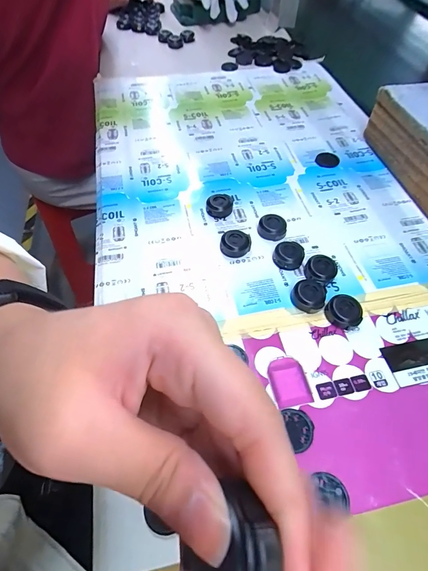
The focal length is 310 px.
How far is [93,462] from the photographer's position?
78 millimetres

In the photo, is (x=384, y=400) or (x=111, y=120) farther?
(x=111, y=120)

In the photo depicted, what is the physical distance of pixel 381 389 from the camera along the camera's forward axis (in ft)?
0.811

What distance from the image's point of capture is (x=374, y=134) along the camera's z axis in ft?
1.363

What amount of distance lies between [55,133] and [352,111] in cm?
54.0

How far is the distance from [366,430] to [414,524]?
57mm

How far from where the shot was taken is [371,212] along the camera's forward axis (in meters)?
0.358

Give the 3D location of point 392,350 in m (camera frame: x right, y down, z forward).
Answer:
(0.150, 0.055, 0.264)

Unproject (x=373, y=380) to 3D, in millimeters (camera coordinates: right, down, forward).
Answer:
(127, 76, 251)

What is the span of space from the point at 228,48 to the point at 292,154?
39.9cm

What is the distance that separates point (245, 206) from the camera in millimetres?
364

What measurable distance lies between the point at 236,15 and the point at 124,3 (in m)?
0.258

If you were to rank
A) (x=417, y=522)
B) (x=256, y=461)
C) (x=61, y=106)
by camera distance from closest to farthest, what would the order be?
(x=256, y=461)
(x=417, y=522)
(x=61, y=106)

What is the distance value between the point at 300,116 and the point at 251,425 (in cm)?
50.8

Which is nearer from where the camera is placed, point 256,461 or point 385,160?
point 256,461

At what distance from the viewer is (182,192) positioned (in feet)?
1.243

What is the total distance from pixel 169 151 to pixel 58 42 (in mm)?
279

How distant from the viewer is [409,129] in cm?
35.2

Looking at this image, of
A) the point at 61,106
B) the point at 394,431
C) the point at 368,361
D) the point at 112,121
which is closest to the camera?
the point at 394,431

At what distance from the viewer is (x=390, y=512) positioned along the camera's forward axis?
20.3 cm

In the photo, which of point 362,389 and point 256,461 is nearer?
point 256,461

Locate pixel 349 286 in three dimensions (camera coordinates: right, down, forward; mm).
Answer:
(130, 1, 302)

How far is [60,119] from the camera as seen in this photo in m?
0.594
